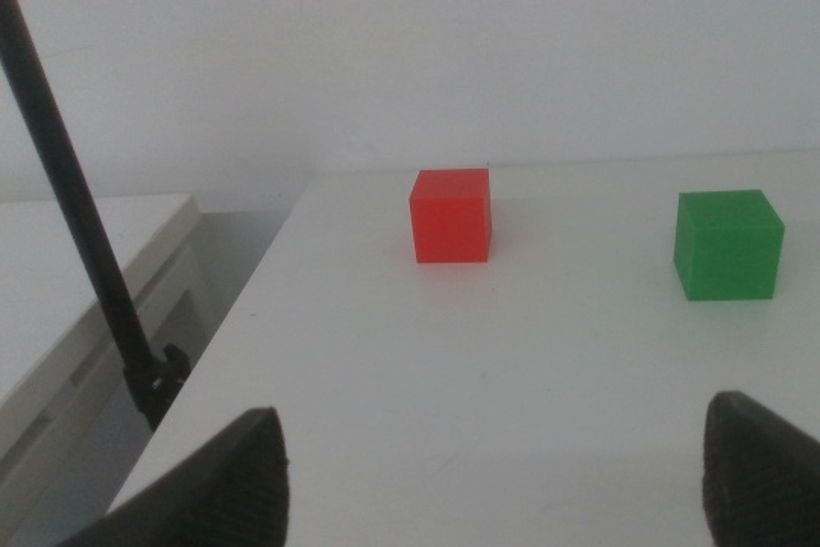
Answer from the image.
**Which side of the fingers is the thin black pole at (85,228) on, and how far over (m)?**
Left by 0.253 m

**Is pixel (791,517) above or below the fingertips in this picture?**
Below

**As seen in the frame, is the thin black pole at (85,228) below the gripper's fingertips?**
No

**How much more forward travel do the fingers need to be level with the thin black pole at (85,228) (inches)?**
12.6 in

